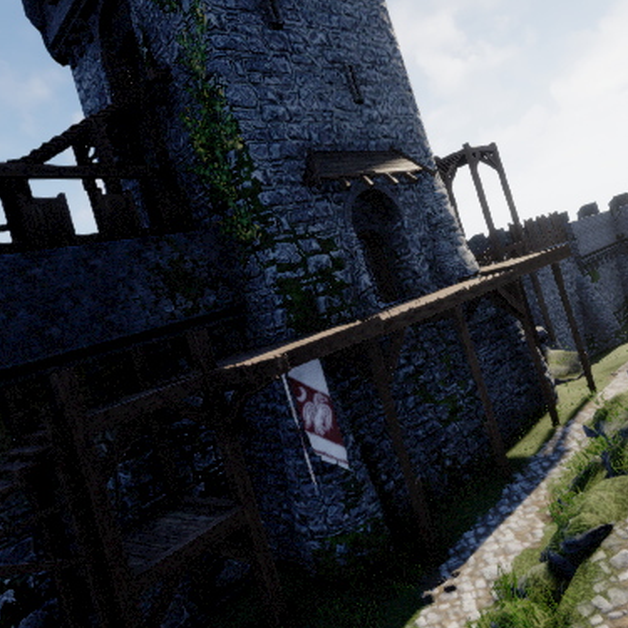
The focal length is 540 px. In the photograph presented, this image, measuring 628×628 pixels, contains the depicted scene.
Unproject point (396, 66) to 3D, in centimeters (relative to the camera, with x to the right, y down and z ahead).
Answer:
(339, -1025, 2126)

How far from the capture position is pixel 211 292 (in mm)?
16479

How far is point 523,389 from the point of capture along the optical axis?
20.8 m

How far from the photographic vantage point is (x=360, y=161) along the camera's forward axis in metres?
18.3

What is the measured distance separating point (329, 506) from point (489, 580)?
414 centimetres

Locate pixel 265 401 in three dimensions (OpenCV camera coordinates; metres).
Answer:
(-1.42, 2.54, 16.27)

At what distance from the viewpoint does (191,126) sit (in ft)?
55.9

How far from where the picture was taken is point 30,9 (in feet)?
72.5

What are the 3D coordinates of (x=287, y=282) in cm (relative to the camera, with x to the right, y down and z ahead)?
(-77, -98, 1585)

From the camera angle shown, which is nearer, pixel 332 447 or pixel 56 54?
pixel 332 447

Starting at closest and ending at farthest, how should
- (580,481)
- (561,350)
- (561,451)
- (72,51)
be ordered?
(580,481) → (561,451) → (72,51) → (561,350)

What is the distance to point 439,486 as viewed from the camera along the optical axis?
1678 centimetres

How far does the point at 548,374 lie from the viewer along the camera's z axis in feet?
70.6

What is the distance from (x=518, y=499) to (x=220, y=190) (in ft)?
40.8

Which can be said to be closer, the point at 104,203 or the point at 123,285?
the point at 123,285

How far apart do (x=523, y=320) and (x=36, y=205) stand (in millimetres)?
15781

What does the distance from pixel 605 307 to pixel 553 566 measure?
31339mm

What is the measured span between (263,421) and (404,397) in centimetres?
449

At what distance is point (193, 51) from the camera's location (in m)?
16.0

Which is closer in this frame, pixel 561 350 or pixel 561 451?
pixel 561 451

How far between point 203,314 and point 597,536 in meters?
11.2

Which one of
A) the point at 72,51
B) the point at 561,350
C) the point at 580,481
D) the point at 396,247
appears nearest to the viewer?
the point at 580,481

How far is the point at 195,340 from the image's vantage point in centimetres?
1223
